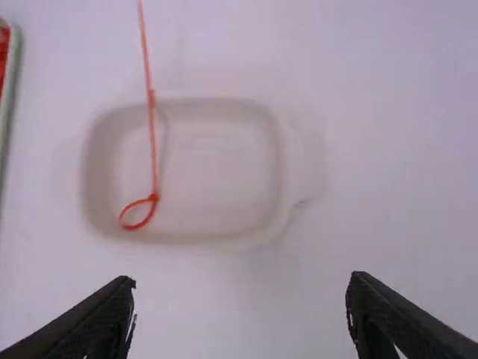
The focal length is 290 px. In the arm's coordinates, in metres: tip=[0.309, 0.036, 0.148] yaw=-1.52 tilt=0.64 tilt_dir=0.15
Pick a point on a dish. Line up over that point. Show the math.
Dish: pixel (299, 171)
Where the gripper would land: (257, 255)
Gap right in the picture ≈ 0.038 m
Gap up in the picture ≈ 0.071 m
Picture right, in the arm's axes = (cos(yaw), sin(yaw)) = (cos(-1.52), sin(-1.52)) = (0.051, -0.999)
Picture up, in the arm's axes = (-sin(yaw), cos(yaw)) = (0.999, 0.051)
Move = gap right · picture right + gap up · picture up = 0.038 · (0.051, -0.999) + 0.071 · (0.999, 0.051) = (0.073, -0.034) m
New position = tip + move = (0.309, 0.036) + (0.073, -0.034) = (0.382, 0.002) m
Length of the move = √(0.073² + (-0.034)²) = 0.081 m
Already lined up (within 0.02 m)? 0.081 ≥ 0.02, so no
